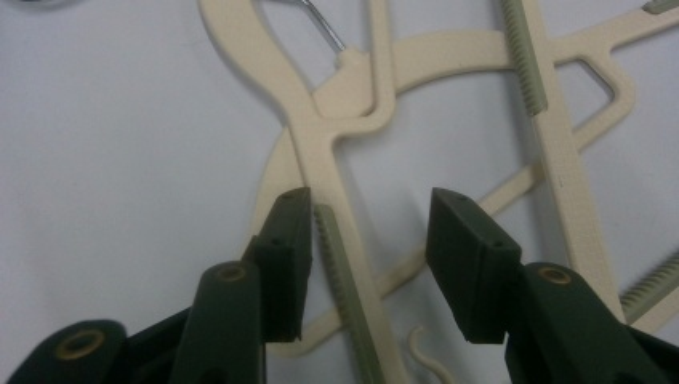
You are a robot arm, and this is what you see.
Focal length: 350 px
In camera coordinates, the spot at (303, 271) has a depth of 3.1 in.
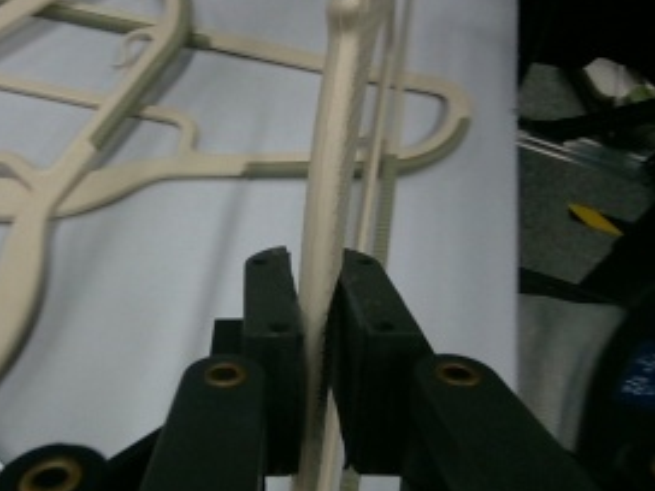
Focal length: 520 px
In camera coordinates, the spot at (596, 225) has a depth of 49.0 in.
